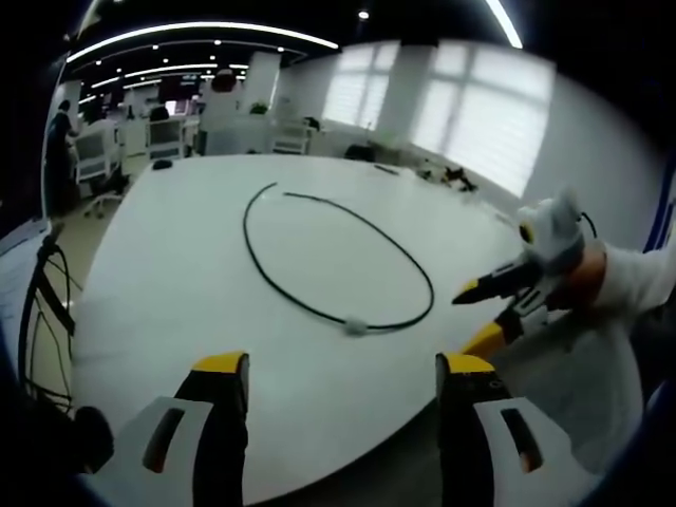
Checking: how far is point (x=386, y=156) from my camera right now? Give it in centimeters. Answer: 272.3 centimeters.
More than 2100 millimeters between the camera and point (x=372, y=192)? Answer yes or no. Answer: No.
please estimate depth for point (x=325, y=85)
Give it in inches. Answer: 138.4 inches.
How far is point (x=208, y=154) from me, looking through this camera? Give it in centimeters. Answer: 109.9 centimeters.
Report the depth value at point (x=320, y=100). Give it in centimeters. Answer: 372.0 centimeters.
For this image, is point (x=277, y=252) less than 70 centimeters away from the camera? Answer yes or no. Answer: Yes.
